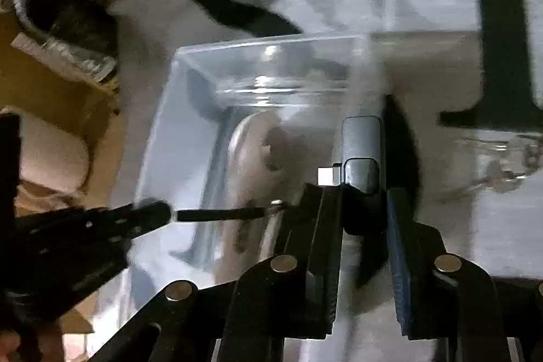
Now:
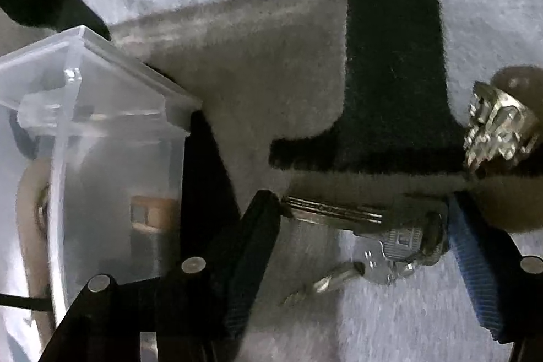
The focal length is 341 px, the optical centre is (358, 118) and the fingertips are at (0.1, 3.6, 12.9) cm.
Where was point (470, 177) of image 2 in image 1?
out of view
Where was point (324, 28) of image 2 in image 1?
[468, 53]
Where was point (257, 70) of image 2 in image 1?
[427, 73]
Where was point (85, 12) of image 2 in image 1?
[286, 25]
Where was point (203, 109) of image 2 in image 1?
[392, 93]
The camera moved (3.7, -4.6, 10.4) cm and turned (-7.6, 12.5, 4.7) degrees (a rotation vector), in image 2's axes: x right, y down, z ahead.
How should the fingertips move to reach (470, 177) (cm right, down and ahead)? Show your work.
Match in image 1: out of view, so can't triangulate
Depth: about 11.4 cm
Right of the camera: about 3.9 cm
Down from the camera: about 2.0 cm
From the fingertips = (right, down, depth) - fingertips = (3.9, 2.0, 11.4) - (0.1, 3.6, 12.9) = (3.8, -1.6, -1.5) cm
Between the fingers? no
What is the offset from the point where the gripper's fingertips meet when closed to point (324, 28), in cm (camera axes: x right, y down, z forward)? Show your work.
Match in image 1: (468, 53)
Lens distortion: too large to triangulate
Depth: about 13.6 cm
Right of the camera = (x - centre x) * depth / focal length = (324 - 358) * 13.6 / 341 = -1.4 cm
Down from the camera = (y - centre y) * depth / focal length = (28 - 118) * 13.6 / 341 = -3.6 cm
From the fingertips = (right, down, depth) - fingertips = (-1.4, -3.6, 13.6) - (0.1, 3.6, 12.9) = (-1.5, -7.2, 0.7) cm
Between the fingers? no
